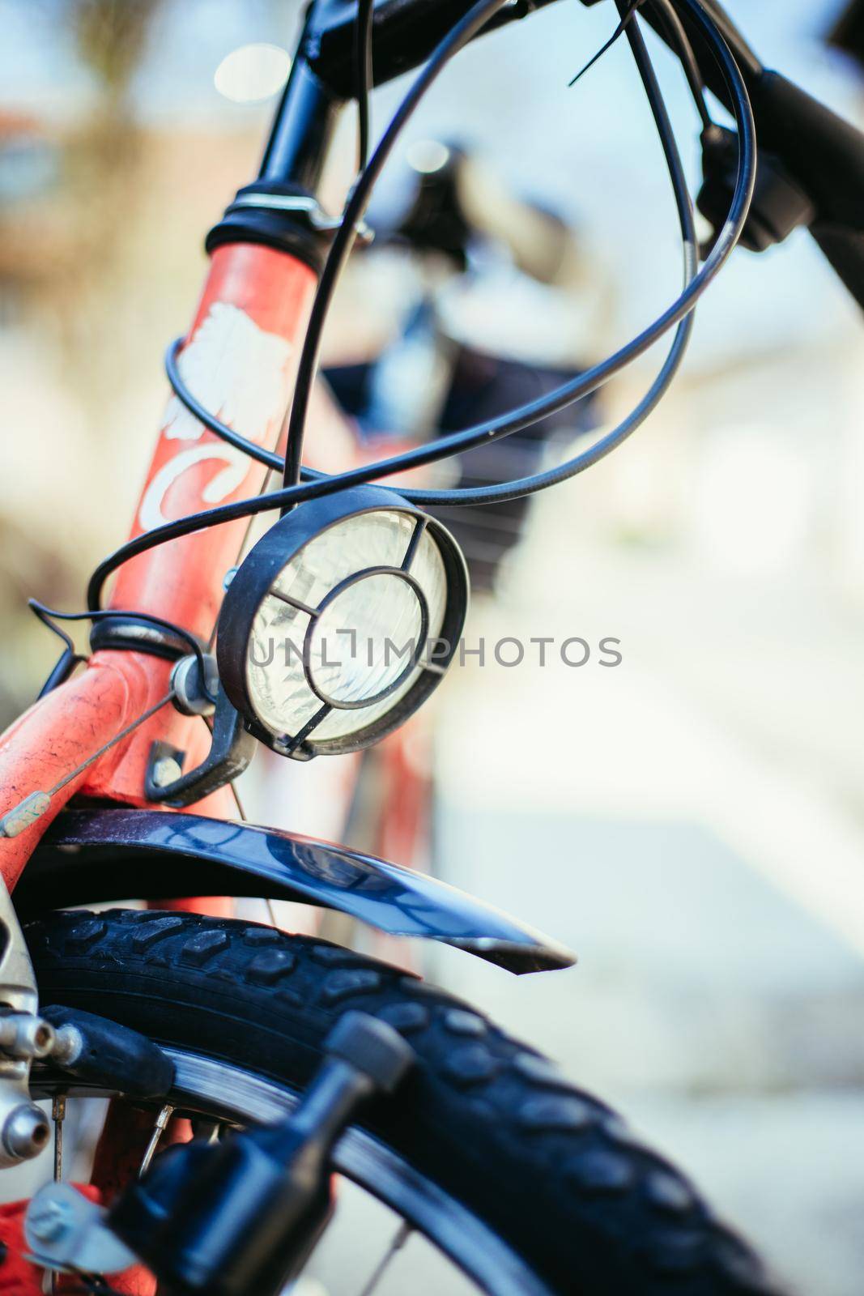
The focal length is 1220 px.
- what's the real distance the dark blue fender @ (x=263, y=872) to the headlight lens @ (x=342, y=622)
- ~0.082 metres
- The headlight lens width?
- ~0.086 metres
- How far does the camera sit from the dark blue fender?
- ~0.362 metres
